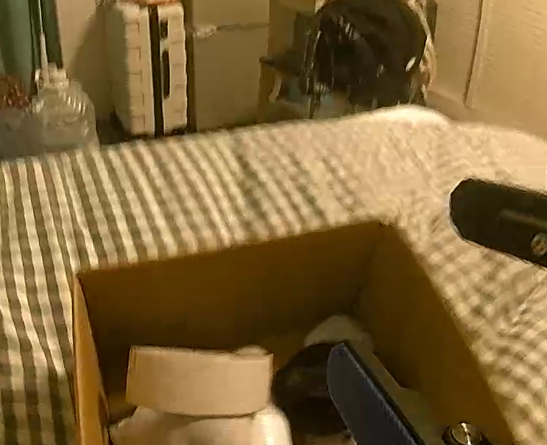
Question: which one closer to camera, the spot at x=180, y=401 or the spot at x=517, y=250?
a. the spot at x=180, y=401
b. the spot at x=517, y=250
Answer: b

Question: which one closer to camera, the spot at x=267, y=19 or the spot at x=498, y=35?
a. the spot at x=267, y=19
b. the spot at x=498, y=35
Answer: a

Question: which one closer to camera, the spot at x=139, y=386 or the spot at x=109, y=139?
a. the spot at x=139, y=386
b. the spot at x=109, y=139
Answer: a

Question: Find the depth of the spot at x=212, y=292.
a. 7.3 centimetres
b. 29.0 centimetres
c. 57.7 centimetres
d. 14.5 centimetres
Answer: b

Question: What is the Euclidean distance between the spot at x=517, y=250 and the spot at x=212, y=292?
a. 43.8 centimetres
b. 89.8 centimetres
c. 184.5 centimetres
d. 21.3 centimetres
Answer: d

